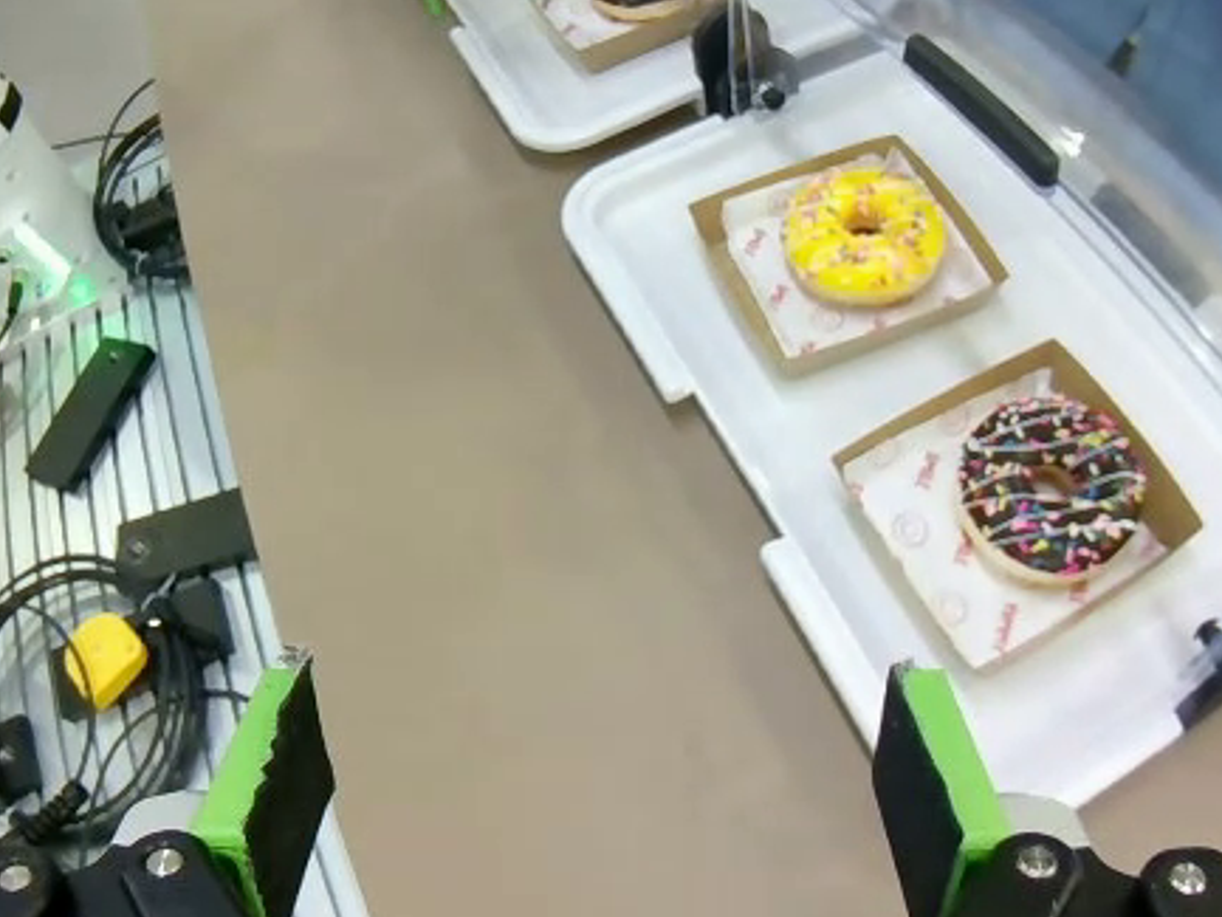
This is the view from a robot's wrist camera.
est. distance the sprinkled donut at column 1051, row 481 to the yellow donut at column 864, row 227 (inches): 7.6
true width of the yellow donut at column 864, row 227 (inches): 3.6
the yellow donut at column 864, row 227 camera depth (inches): 22.0
